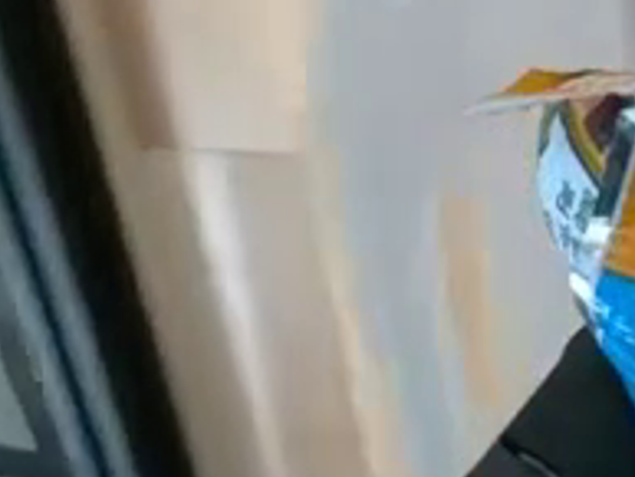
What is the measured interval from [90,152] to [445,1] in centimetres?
10.0

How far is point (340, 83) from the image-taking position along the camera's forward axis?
8.68 inches

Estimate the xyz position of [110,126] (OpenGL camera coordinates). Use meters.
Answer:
(-0.045, 0.026, -0.258)

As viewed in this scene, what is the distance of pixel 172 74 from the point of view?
0.792 feet

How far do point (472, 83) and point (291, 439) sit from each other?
0.112m

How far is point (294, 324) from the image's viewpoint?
25.7 centimetres

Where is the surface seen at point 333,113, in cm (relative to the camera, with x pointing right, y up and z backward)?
(0.4, 2.6, -22.4)

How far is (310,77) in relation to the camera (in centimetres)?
22.3

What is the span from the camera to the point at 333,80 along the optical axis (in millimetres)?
221

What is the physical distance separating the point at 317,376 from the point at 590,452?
7.56 inches

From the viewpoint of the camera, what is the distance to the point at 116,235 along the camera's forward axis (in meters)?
0.271

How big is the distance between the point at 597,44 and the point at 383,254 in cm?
7.1

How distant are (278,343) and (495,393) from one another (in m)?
0.055

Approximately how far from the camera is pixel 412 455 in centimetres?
25.8

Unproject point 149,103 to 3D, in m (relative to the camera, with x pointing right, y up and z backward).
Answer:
(-0.035, 0.030, -0.249)

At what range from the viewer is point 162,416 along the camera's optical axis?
0.291 meters

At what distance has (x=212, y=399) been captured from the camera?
0.929ft
